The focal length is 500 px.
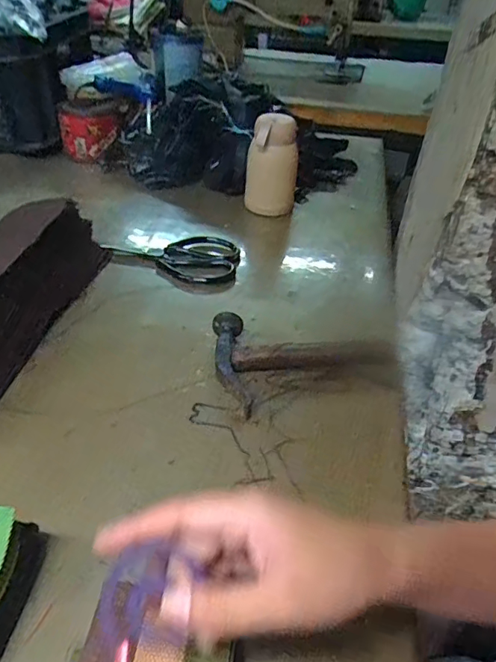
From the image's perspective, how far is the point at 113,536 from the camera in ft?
0.82

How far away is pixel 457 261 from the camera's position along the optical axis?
0.42 metres

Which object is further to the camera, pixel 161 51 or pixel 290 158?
pixel 161 51

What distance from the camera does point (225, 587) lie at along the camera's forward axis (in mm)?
238

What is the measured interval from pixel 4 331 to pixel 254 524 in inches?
13.64

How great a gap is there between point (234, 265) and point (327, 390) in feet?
0.76

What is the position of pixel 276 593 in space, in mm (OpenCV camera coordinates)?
(13, 123, 235)

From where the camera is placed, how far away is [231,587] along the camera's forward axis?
237mm

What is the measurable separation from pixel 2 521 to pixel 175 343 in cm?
26.7

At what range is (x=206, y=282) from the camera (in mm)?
631

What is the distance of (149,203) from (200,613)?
26.65 inches

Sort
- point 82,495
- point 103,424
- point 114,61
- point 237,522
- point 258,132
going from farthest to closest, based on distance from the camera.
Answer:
point 114,61 → point 258,132 → point 103,424 → point 82,495 → point 237,522

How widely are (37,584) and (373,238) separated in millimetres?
650

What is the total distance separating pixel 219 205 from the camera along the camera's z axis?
2.754 ft

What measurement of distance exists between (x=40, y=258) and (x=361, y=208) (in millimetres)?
520

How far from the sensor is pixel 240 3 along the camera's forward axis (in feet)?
4.01

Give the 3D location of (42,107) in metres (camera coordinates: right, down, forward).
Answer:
(-0.358, -0.390, 0.874)

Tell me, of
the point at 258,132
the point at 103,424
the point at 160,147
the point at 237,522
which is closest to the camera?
the point at 237,522

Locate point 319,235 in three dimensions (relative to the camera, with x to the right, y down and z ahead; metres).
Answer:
(0.112, -0.149, 0.787)

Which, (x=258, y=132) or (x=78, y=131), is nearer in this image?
(x=258, y=132)

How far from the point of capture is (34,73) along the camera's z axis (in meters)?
0.84

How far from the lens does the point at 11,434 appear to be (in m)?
0.44

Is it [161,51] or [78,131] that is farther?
[161,51]
